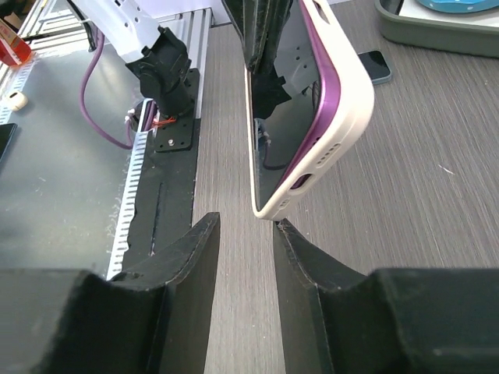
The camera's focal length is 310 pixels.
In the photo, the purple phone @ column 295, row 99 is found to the right of the gripper.
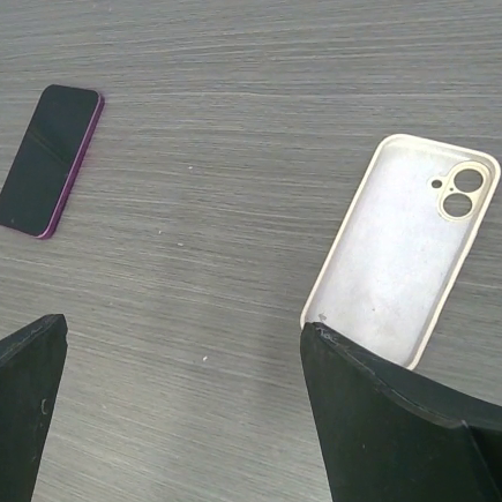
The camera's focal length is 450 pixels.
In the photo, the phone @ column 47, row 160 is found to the left of the gripper.
